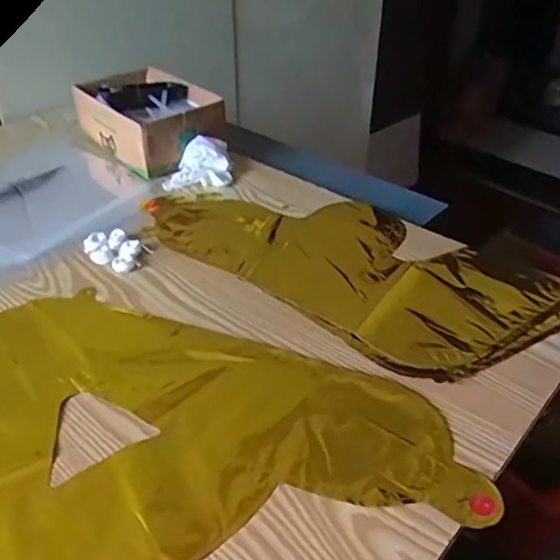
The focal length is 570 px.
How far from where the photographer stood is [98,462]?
0.375 meters

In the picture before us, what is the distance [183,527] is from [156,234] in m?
0.340

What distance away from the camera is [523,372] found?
1.425ft

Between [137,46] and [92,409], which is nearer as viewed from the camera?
[92,409]

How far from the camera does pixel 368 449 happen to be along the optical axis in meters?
0.378

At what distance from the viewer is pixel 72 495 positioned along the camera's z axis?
0.356m

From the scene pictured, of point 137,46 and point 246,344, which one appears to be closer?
point 246,344

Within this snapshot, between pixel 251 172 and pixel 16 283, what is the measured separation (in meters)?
0.319

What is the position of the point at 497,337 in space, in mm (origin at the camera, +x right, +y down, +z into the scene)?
(180, 47, 468)

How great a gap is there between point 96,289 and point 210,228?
14.0 centimetres

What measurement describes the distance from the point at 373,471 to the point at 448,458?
5.2 centimetres

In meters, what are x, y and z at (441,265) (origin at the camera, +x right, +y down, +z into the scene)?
(0.155, -0.014, 0.540)

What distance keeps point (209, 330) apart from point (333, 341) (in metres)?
0.104

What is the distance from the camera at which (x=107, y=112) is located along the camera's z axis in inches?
27.82

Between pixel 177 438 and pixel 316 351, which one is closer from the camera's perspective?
pixel 177 438

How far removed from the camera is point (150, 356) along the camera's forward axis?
1.485 ft

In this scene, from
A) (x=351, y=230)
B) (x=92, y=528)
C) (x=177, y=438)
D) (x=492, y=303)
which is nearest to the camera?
(x=92, y=528)

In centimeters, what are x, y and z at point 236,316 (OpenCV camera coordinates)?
(-3.8, 3.1, 49.3)

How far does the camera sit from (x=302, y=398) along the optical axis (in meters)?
0.416

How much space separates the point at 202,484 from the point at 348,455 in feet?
0.318

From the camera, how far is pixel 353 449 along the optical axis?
37.9cm

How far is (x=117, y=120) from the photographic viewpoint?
70.3cm

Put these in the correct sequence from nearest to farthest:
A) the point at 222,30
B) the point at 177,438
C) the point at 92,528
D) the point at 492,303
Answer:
the point at 92,528
the point at 177,438
the point at 492,303
the point at 222,30
